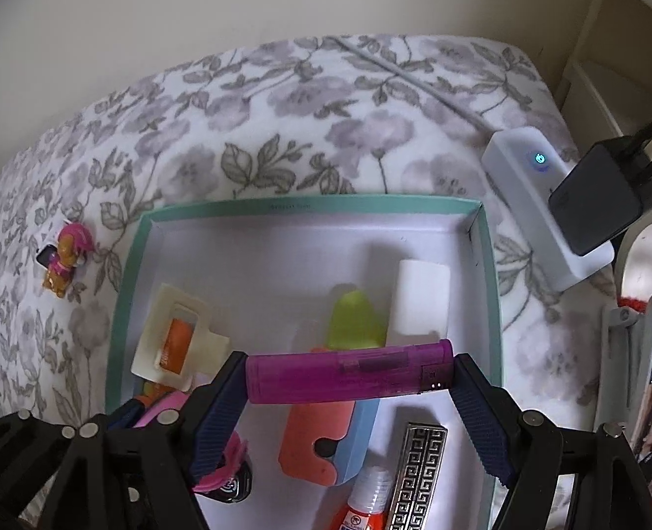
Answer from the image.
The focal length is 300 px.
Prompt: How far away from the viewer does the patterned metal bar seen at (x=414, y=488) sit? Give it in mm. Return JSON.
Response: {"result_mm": 113}

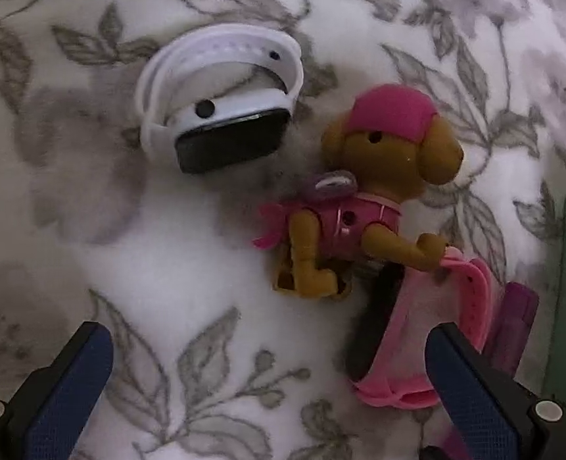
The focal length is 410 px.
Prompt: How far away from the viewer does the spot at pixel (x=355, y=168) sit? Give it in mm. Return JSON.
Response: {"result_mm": 124}

